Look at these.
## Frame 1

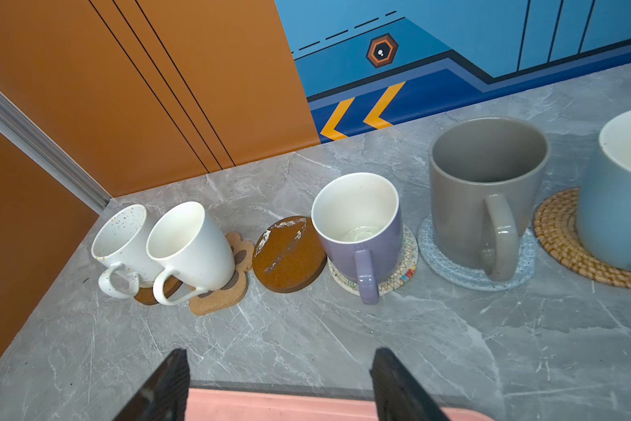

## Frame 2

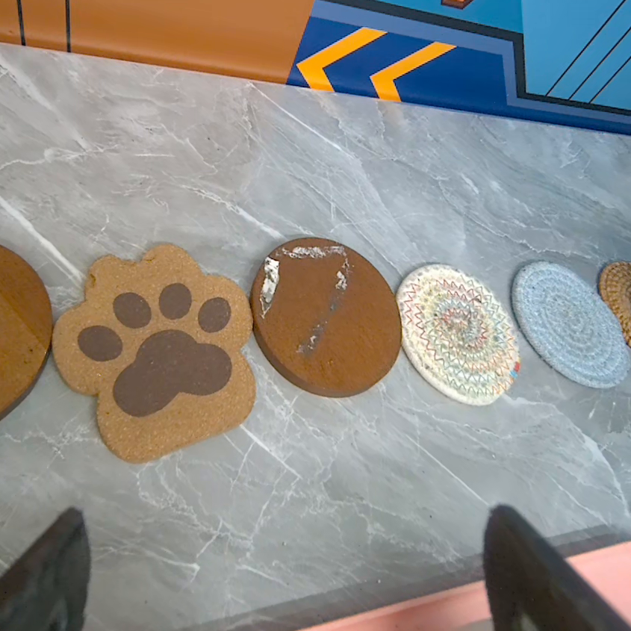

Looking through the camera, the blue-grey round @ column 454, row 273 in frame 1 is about 28.2 cm away.
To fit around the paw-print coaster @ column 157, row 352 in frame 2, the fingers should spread 11.2 cm.
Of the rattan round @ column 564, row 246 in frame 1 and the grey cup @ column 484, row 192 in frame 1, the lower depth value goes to the grey cup.
